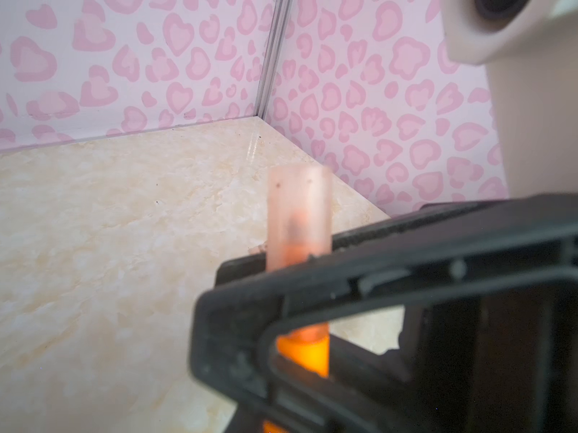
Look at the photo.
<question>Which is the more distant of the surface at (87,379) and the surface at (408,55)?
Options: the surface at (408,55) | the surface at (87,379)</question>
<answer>the surface at (408,55)</answer>
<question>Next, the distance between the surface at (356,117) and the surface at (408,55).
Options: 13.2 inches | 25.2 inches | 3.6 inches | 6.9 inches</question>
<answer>6.9 inches</answer>
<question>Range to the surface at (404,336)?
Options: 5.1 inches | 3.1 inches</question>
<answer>3.1 inches</answer>
